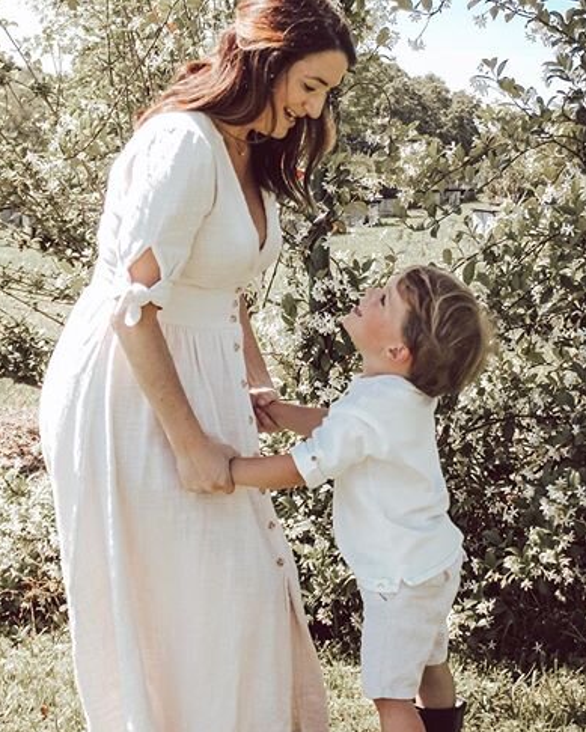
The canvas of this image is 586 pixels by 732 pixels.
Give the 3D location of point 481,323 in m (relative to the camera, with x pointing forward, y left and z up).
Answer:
(2.68, -0.44, 0.10)

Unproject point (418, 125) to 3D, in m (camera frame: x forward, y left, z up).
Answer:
(3.86, -0.42, 0.81)

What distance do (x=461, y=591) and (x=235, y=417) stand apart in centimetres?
138

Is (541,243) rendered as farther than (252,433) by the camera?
Yes

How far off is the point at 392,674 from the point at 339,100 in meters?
2.06

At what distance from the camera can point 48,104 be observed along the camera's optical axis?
509 centimetres

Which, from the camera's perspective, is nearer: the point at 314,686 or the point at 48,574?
the point at 314,686

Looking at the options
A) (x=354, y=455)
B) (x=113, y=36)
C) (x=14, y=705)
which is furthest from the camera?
(x=113, y=36)

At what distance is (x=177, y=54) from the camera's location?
4.35 meters

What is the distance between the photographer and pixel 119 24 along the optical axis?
178 inches

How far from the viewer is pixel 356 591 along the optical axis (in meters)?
3.92

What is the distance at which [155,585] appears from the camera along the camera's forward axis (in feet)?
9.06

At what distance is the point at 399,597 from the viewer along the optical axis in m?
2.74

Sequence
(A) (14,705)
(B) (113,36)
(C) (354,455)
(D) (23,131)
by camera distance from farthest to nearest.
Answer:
(D) (23,131) → (B) (113,36) → (A) (14,705) → (C) (354,455)

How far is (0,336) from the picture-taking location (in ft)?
16.4

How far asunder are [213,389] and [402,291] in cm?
51

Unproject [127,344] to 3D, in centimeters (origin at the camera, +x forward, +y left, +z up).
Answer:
(250, 36, 5)

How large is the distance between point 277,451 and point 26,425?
3.80m

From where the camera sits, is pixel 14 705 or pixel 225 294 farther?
pixel 14 705

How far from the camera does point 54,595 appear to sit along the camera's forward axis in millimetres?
4422

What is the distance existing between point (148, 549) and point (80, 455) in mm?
271

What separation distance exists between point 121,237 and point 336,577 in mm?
1771

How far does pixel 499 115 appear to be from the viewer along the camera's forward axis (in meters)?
3.67
